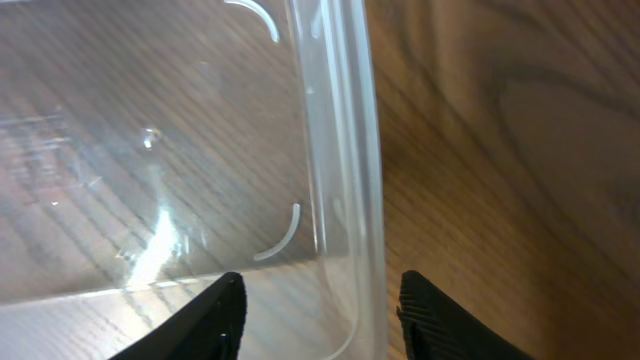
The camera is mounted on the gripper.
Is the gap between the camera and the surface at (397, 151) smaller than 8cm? No.
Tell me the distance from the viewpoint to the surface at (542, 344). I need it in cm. Around 18.9cm.
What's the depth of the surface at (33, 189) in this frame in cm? Around 17.6cm.
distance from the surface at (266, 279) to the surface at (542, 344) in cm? Around 16.7cm.
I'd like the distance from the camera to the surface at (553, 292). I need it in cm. Around 18.9cm.
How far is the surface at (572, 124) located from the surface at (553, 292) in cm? Around 9.9cm.
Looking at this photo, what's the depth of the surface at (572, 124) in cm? Around 18.8cm.
